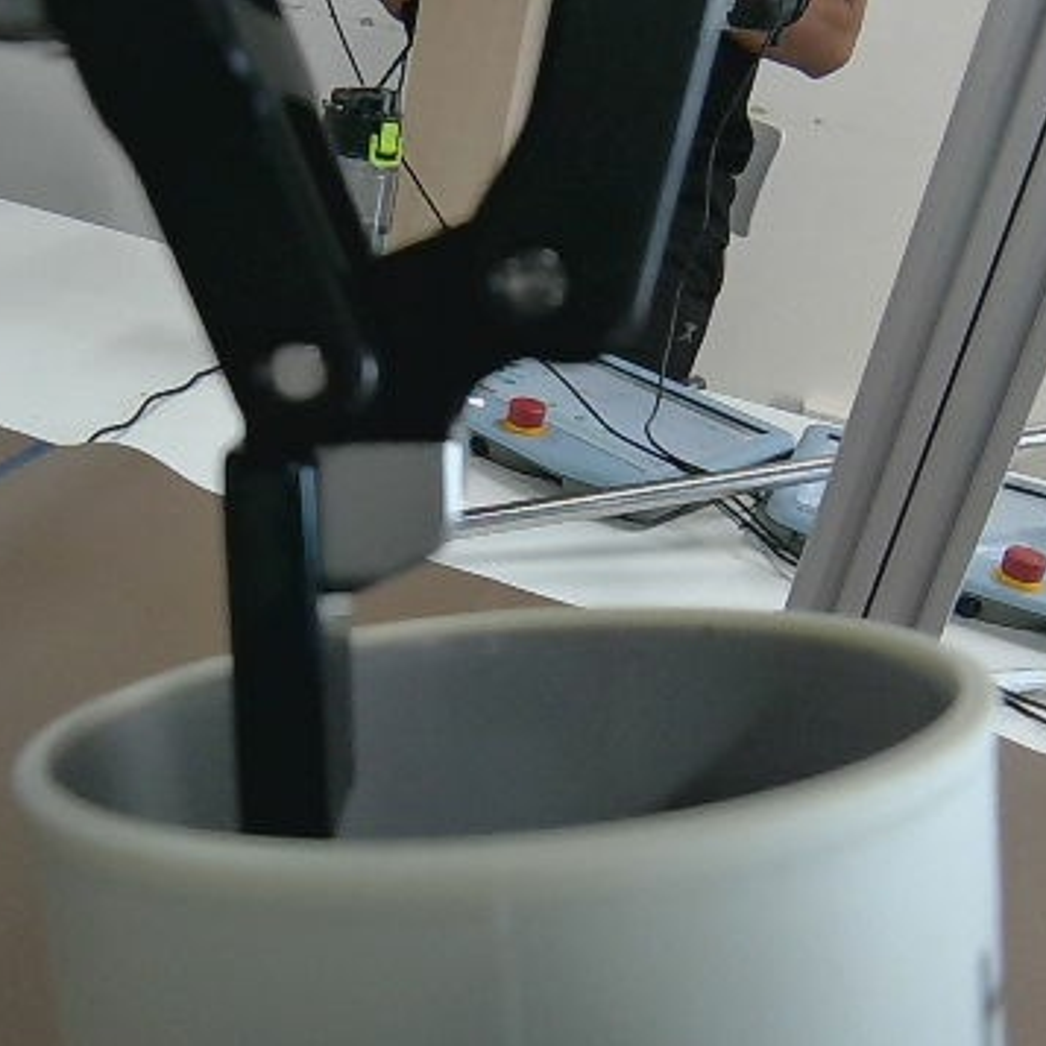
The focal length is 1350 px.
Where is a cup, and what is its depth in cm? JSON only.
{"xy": [628, 983], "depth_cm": 9.5}
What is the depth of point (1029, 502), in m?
1.06
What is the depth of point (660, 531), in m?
0.96
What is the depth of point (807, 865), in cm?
9.8
